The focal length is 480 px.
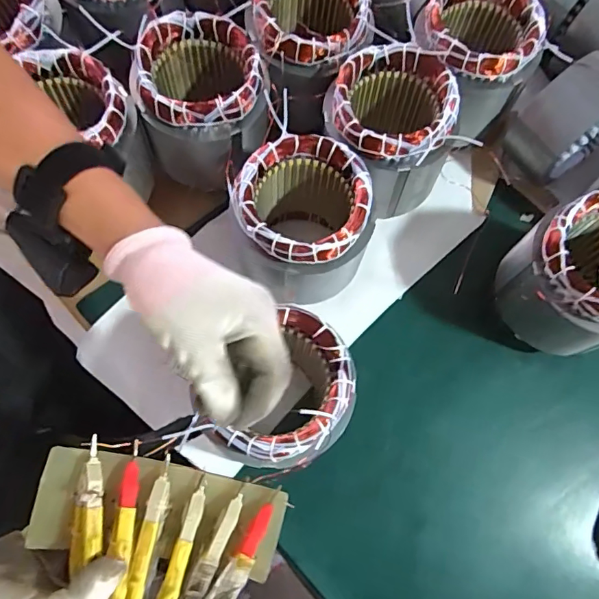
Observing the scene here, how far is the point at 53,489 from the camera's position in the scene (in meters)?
0.337

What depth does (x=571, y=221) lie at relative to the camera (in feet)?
1.631

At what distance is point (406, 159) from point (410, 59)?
124 mm

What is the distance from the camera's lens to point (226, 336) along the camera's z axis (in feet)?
1.013

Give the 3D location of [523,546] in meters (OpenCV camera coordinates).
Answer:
(0.265, 0.292, 0.540)

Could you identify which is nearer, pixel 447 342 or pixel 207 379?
pixel 207 379

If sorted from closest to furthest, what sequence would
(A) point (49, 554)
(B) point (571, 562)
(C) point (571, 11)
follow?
(A) point (49, 554) → (B) point (571, 562) → (C) point (571, 11)

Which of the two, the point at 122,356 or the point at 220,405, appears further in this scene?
the point at 122,356

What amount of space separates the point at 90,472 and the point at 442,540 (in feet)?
1.354

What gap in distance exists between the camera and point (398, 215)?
654mm

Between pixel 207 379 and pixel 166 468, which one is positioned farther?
pixel 166 468

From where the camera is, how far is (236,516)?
0.344m

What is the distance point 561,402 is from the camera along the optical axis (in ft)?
1.936

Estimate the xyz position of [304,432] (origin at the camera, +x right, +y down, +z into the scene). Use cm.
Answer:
(0.5, 12.0, 41.9)

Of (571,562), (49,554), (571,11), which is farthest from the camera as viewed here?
(571,11)

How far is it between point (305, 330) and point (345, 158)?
0.197 m

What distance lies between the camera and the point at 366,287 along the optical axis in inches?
24.38

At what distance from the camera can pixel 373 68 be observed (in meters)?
0.583

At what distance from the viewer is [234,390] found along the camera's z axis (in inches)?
12.01

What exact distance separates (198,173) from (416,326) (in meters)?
0.344

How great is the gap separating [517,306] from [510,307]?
0.039 feet

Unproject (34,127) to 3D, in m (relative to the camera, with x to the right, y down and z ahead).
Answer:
(-0.170, -0.109, 0.321)

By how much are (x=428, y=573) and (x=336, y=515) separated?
4.82 inches
